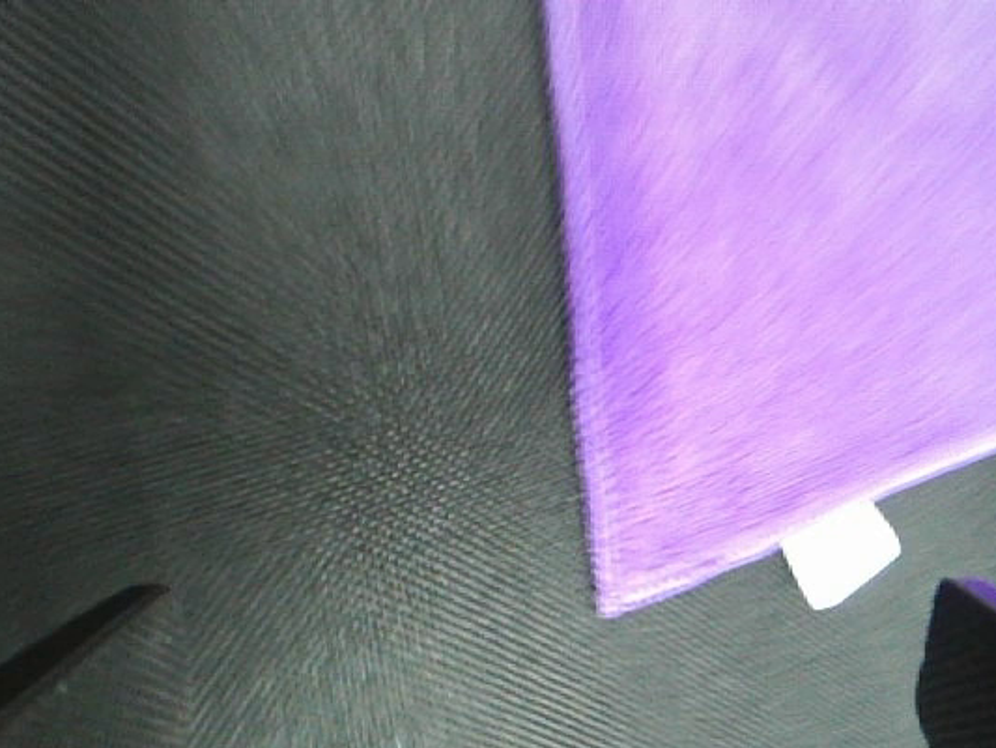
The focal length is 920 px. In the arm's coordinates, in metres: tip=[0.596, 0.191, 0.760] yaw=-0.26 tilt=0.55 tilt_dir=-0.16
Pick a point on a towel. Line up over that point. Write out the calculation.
Towel: pixel (841, 244)
Going straight down, the gripper lands at: (453, 556)
Error right in the image ≈ 0.084 m
Error up in the image ≈ 0.044 m
Image right, in the arm's axes = (cos(yaw), sin(yaw)) = (cos(-0.26), sin(-0.26)) = (0.966, -0.257)
Image up, in the arm's axes = (-sin(yaw), cos(yaw)) = (0.257, 0.966)
Move = error right × image right + error up × image up = 0.084 × (0.966, -0.257) + 0.044 × (0.257, 0.966) = (0.092, 0.021) m
New position = tip + move = (0.596, 0.191) + (0.092, 0.021) = (0.688, 0.212) m
Length of the move = √(0.092² + 0.021²) = 0.094 m
Lined up already (within 0.02 m)? 0.094 ≥ 0.02, so no
